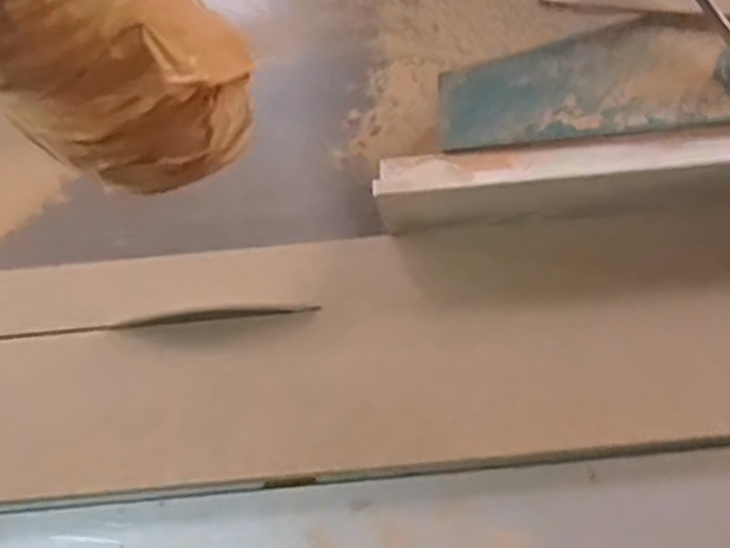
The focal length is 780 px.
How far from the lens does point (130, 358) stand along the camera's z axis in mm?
595

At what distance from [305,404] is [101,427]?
0.467ft

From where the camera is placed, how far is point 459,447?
20.82 inches

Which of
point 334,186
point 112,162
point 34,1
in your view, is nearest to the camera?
point 34,1

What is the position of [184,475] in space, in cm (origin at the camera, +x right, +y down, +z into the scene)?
(-11.8, 13.8, 56.1)

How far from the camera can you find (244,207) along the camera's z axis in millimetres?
646

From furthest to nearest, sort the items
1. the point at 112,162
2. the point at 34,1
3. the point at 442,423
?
the point at 442,423
the point at 112,162
the point at 34,1

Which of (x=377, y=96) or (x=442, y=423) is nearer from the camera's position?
(x=442, y=423)

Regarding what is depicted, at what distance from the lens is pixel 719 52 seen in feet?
1.789

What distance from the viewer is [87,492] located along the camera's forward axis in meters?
0.570

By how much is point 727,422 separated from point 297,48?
0.470 m

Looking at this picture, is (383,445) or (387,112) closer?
(383,445)

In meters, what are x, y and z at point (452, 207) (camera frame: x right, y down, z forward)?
(0.066, -0.048, 0.559)

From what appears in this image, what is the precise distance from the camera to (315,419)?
0.554 metres

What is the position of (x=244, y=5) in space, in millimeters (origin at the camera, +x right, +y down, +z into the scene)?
(-102, -239, 730)

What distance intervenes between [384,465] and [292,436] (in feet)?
0.221

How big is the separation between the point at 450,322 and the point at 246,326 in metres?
0.147

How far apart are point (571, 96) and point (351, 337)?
242mm

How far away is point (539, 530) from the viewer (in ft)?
1.655

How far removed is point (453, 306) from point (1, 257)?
1.165ft

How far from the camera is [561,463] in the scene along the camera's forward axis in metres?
0.513

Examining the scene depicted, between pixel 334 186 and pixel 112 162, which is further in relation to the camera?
pixel 334 186

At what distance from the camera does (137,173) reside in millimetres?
432
